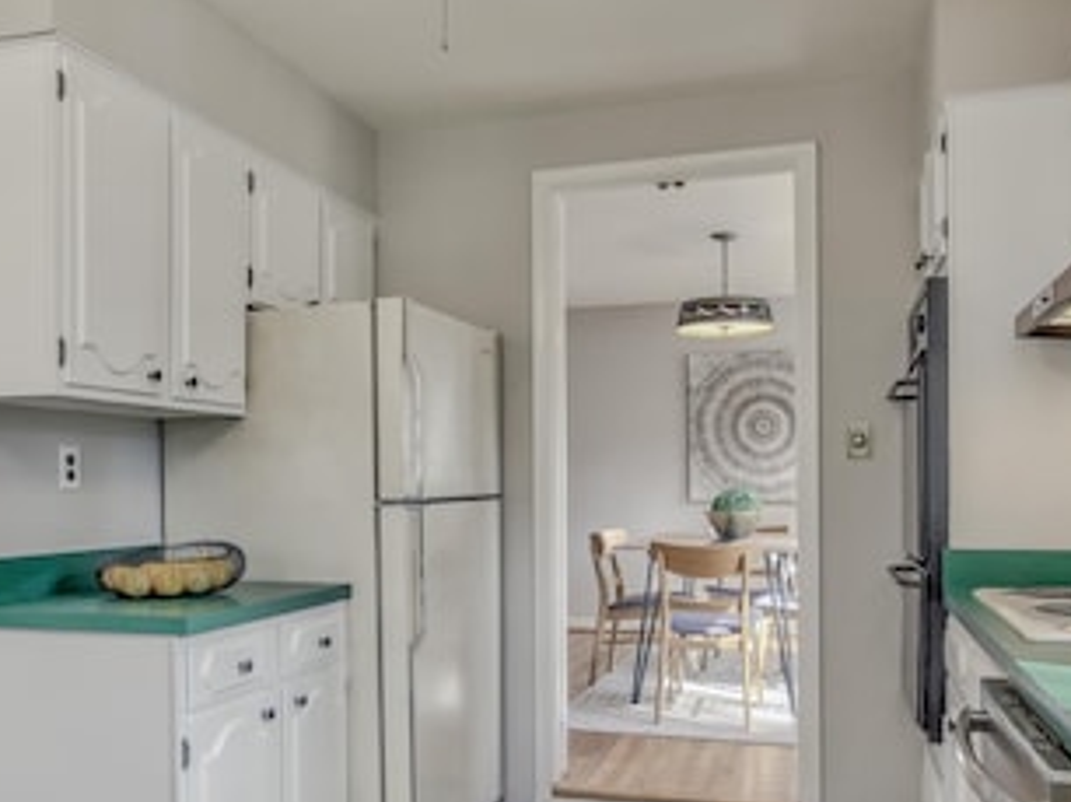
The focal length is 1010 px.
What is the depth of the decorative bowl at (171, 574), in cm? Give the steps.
Opposite edges: (96, 579), (246, 564)
Actual size: about 36.6 cm
Apparent size = sqrt((246 - 96)^2 + (579 - 564)^2) = 151 px
Distance from the camera = focal length * actual size / apparent size = 1010 * 36.6 / 151 = 244.8 cm
